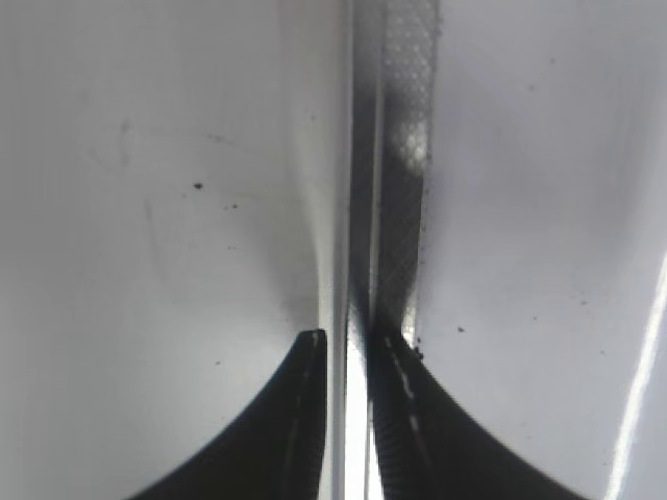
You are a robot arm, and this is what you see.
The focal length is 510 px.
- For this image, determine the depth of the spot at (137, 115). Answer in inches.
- 3.9 in
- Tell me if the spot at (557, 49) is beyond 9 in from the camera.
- nope
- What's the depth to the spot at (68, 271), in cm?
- 10.9 cm
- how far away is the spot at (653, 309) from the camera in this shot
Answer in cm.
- 11.9 cm
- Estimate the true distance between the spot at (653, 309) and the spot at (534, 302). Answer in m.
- 0.030 m
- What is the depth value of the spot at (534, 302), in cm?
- 11.4 cm
